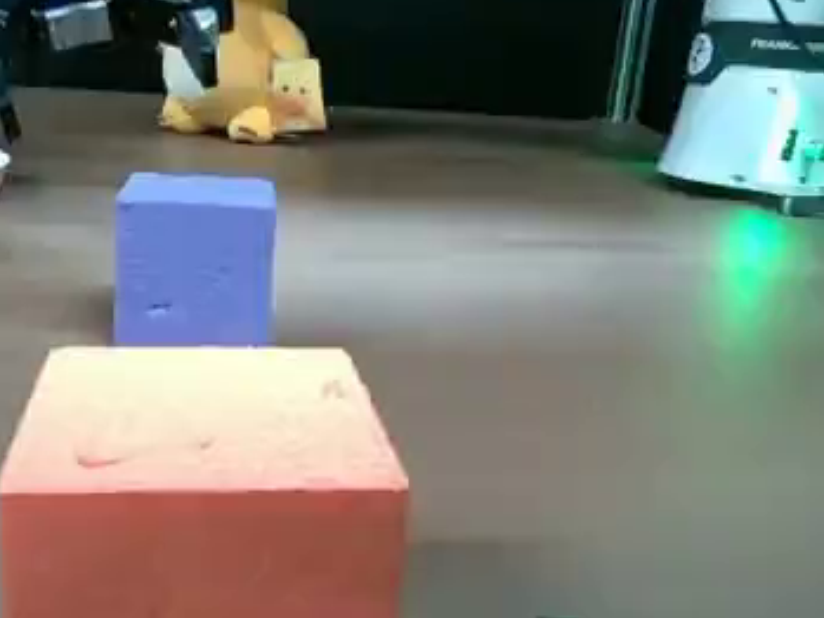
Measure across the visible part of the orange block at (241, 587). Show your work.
Physical size ≈ 6.0 cm
Endpoints: (3, 587), (397, 587)
Size in the image = 397 − 3 = 394 px
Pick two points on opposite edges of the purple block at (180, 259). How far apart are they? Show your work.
Physical size ≈ 5.8 cm
Endpoints: (116, 259), (272, 259)
Size in the image = 272 − 116 = 156 px
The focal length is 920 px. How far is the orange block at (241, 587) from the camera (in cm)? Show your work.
Depth = focal length × physical size / size in the image = 920 × 6.0 / 394 = 14.0 cm
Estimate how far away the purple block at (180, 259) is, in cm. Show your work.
Depth = focal length × physical size / size in the image = 920 × 5.8 / 156 = 34.2 cm
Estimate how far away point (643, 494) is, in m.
0.273
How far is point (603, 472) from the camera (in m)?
0.286
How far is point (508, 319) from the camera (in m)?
0.431
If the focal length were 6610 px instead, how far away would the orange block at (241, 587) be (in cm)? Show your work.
Depth = focal length × physical size / size in the image = 6610 × 6.0 / 394 = 100.7 cm
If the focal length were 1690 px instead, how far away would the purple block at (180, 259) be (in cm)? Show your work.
Depth = focal length × physical size / size in the image = 1690 × 5.8 / 156 = 62.8 cm
